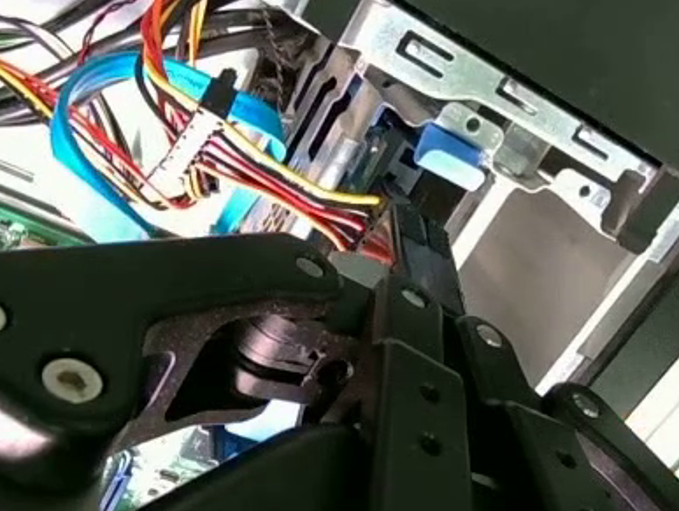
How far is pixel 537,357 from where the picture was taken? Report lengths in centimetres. 22.8 cm
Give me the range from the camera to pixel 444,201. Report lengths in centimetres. 17.8 cm
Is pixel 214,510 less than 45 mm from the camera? no
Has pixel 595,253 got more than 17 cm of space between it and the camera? yes
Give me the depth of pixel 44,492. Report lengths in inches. 2.8 in
